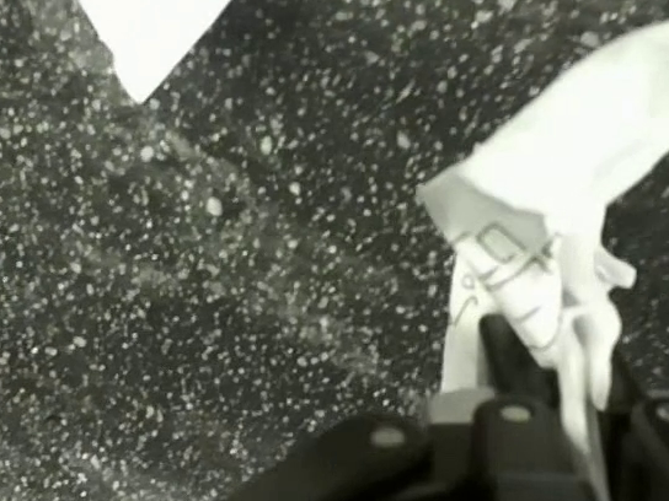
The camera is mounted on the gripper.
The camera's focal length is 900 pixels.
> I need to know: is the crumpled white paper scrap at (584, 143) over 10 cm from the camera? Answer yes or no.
yes
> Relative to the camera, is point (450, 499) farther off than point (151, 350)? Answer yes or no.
no
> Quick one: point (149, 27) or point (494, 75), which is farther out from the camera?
point (494, 75)
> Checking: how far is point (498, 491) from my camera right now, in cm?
10.0 cm
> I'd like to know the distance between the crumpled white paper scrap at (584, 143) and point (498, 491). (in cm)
6.9 cm
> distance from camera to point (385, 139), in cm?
23.8 cm
